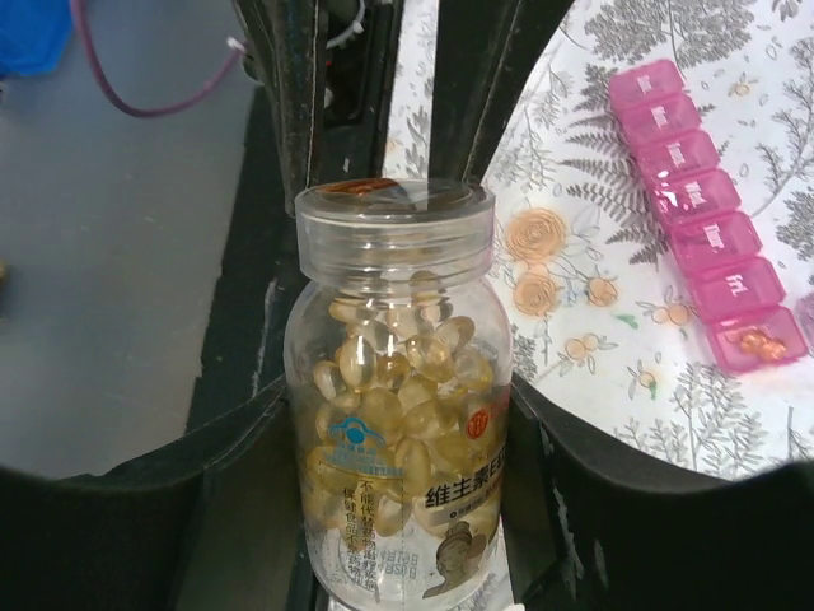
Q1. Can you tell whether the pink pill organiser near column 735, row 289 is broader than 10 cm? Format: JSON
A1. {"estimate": false}

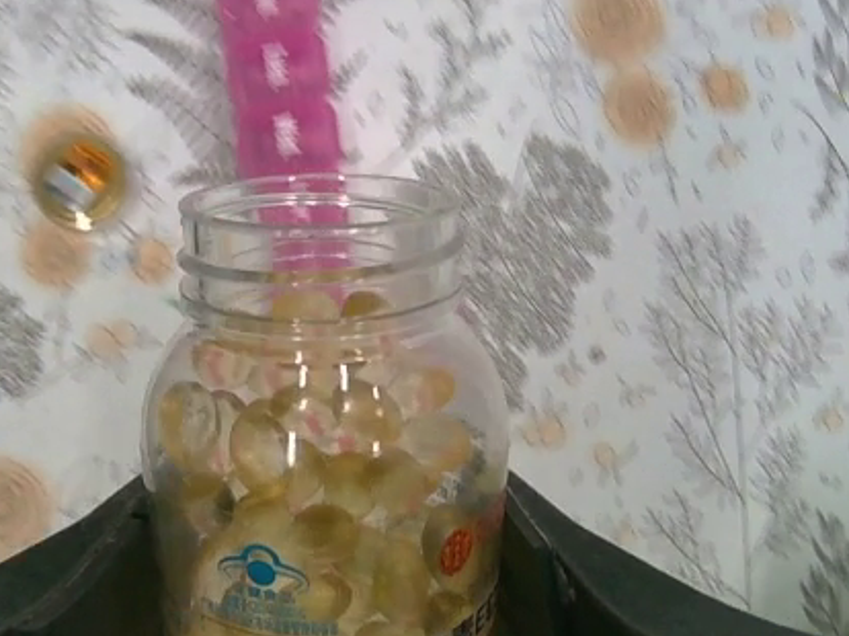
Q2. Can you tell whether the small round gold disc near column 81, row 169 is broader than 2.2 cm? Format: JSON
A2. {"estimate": true}

